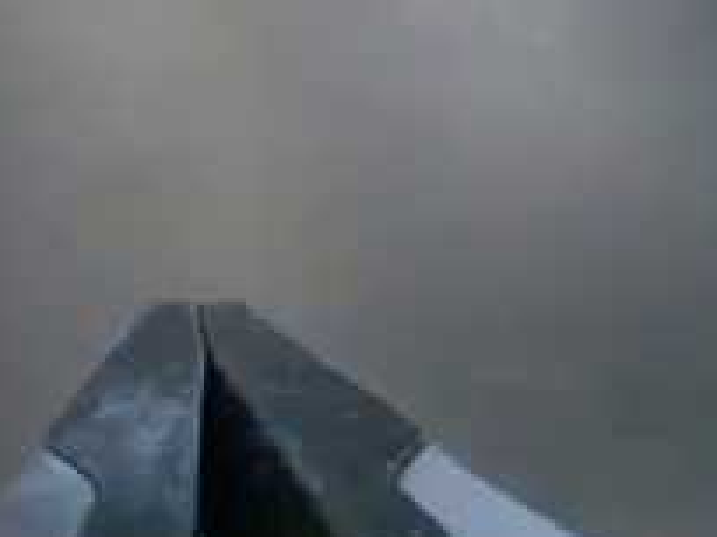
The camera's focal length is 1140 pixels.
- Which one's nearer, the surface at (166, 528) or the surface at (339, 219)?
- the surface at (166, 528)
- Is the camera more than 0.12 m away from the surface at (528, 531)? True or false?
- false
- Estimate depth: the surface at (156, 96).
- 0.230 m
